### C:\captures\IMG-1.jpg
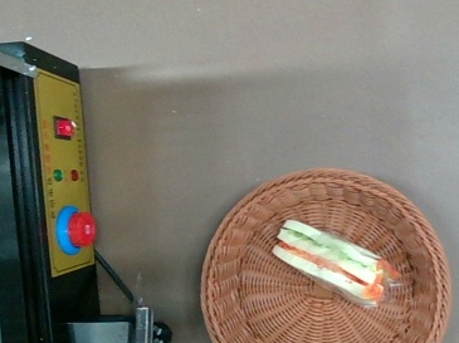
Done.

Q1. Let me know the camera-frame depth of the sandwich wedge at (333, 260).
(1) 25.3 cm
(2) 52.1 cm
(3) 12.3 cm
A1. (2)

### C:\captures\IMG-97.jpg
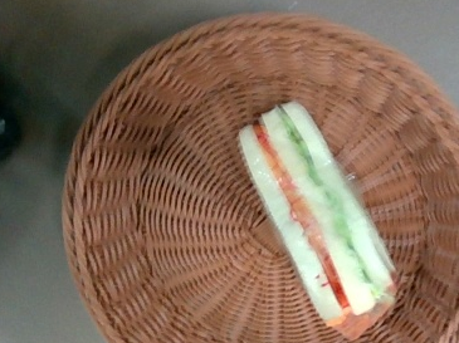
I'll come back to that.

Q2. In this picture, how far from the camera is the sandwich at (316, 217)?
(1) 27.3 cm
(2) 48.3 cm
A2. (1)

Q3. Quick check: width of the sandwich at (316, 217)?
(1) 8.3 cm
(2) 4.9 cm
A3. (2)

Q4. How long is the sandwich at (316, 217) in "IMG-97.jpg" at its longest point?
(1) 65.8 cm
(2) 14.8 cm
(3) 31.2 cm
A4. (2)

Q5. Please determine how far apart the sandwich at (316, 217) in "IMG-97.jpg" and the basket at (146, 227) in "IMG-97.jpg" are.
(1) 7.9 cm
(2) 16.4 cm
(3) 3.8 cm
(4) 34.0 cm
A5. (2)

